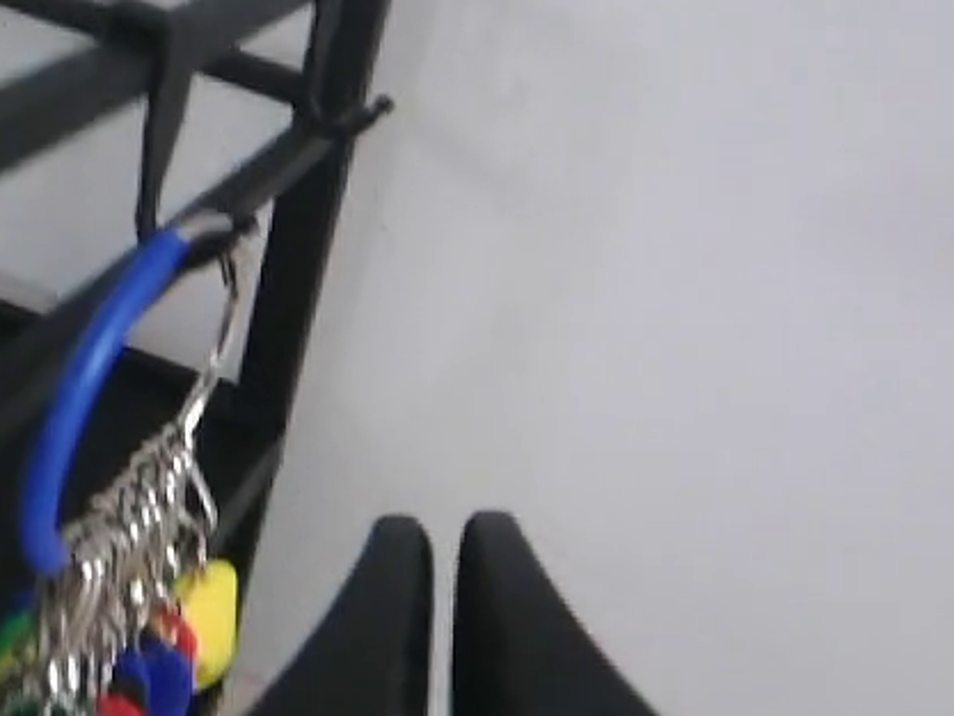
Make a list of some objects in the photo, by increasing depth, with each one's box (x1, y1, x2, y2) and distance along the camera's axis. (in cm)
- blue plastic hook: [21, 229, 190, 576], 21.7 cm
- colorful key tag: [178, 560, 238, 691], 31.5 cm

